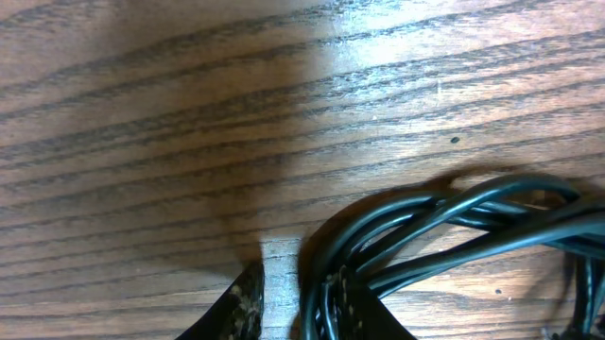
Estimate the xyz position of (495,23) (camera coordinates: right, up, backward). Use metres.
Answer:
(0.050, 0.038, -0.079)

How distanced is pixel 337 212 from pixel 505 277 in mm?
67

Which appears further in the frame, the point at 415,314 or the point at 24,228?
the point at 415,314

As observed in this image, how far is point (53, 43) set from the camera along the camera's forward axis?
7.2 centimetres

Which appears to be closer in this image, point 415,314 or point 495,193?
point 495,193

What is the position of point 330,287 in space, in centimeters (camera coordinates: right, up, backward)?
(0.8, -3.6, -9.6)

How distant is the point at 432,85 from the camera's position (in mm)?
82

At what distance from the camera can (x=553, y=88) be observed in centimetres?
8.6

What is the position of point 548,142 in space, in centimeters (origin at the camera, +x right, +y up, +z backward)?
(7.3, 0.9, -9.1)

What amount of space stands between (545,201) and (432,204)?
0.039 meters

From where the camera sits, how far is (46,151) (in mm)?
80

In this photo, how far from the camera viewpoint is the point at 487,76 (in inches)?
3.26

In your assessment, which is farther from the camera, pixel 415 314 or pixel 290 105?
pixel 415 314

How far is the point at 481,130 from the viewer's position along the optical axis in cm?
8.8

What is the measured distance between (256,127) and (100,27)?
0.141 feet

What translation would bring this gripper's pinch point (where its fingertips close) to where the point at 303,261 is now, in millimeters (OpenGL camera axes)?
(1, 5, -2)

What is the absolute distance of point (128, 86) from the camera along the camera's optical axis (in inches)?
3.00

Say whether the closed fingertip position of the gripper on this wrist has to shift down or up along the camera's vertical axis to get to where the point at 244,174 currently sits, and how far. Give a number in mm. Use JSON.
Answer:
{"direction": "up", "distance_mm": 33}

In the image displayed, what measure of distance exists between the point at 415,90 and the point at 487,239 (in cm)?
5.2

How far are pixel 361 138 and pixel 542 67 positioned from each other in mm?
53

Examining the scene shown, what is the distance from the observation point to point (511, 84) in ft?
0.276

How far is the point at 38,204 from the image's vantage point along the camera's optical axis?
0.084 meters

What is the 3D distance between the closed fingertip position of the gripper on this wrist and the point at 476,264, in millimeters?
60

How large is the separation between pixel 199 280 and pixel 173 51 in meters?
0.067

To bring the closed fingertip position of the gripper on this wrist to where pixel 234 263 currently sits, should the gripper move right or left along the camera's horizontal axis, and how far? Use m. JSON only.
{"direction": "left", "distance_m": 0.020}
